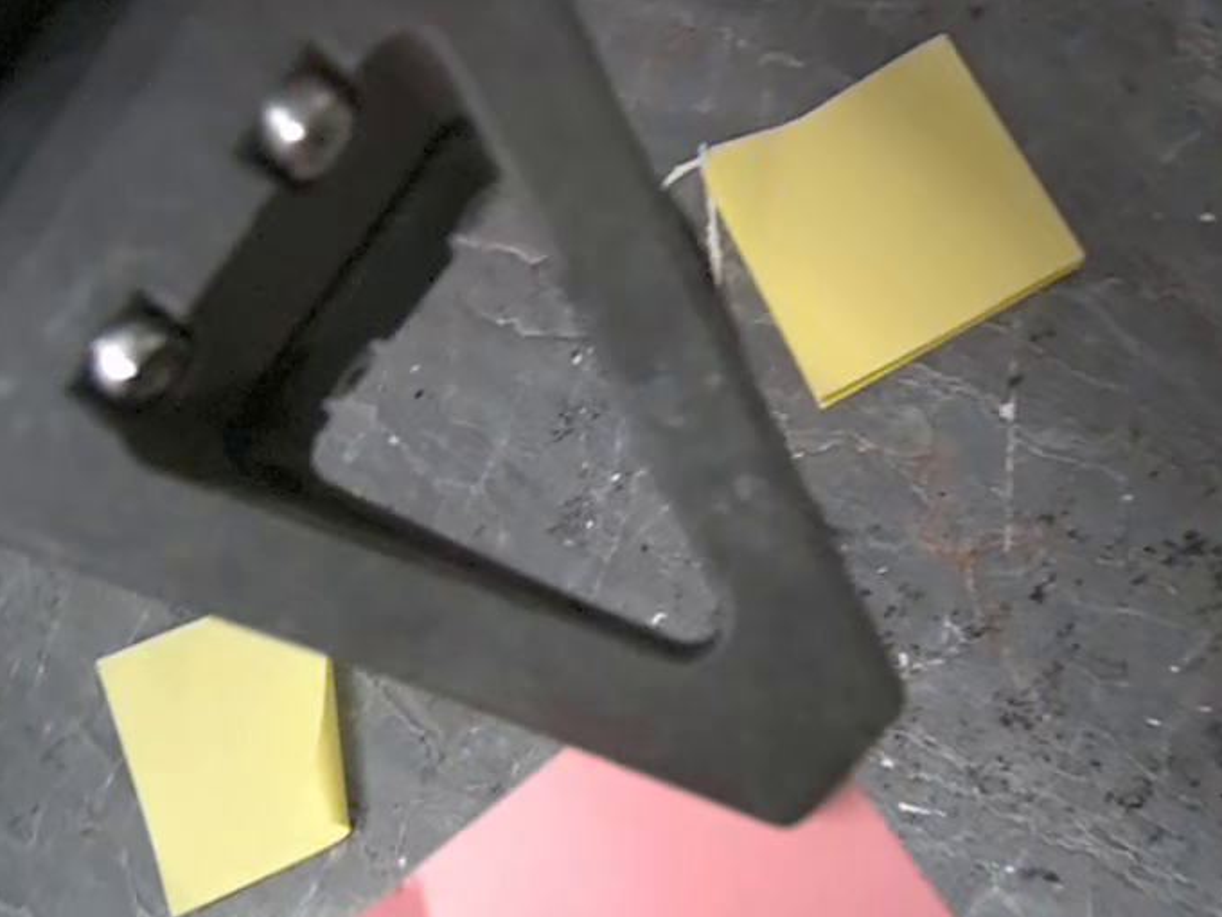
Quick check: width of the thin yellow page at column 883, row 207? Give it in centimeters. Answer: Around 7.9 cm across.
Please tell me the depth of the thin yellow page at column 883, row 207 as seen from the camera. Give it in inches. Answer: Depth: 13.3 in.
